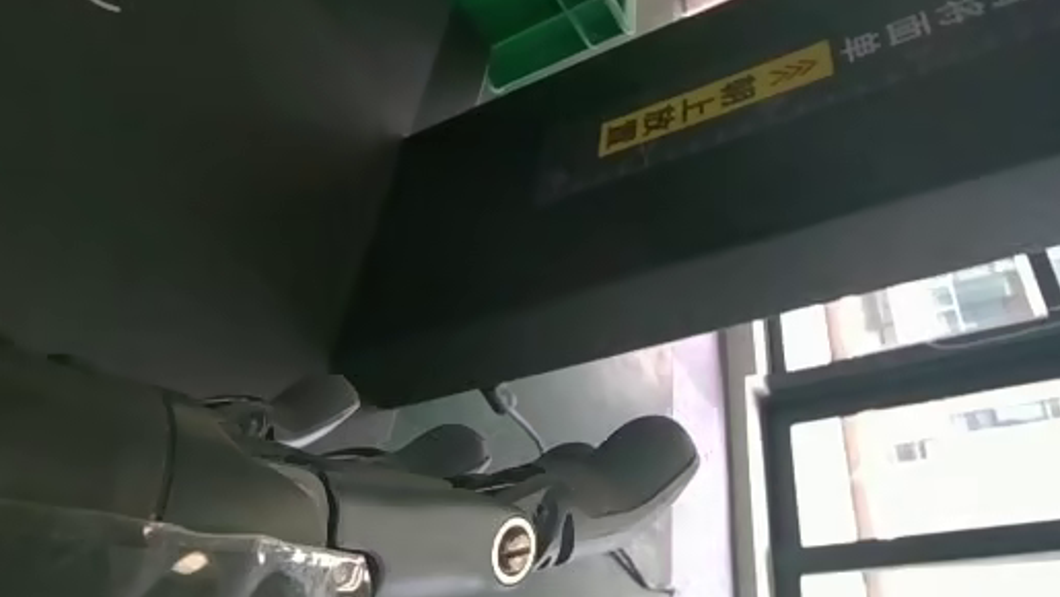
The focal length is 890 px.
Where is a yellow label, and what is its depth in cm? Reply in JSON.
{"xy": [801, 66], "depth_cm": 30.3}
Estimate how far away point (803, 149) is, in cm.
27.8
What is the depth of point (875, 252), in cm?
25.8
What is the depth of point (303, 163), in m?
0.376
